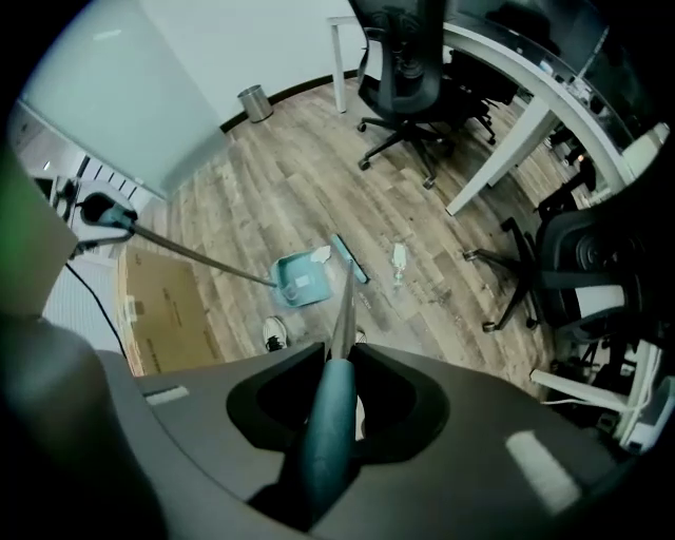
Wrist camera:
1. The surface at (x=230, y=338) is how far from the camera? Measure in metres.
about 0.714 m
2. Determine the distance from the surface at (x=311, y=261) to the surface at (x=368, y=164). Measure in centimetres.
about 63.6 cm
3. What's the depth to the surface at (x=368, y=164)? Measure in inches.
about 31.9 in
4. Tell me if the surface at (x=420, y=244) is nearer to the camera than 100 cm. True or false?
true
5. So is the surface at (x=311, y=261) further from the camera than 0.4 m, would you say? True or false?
true
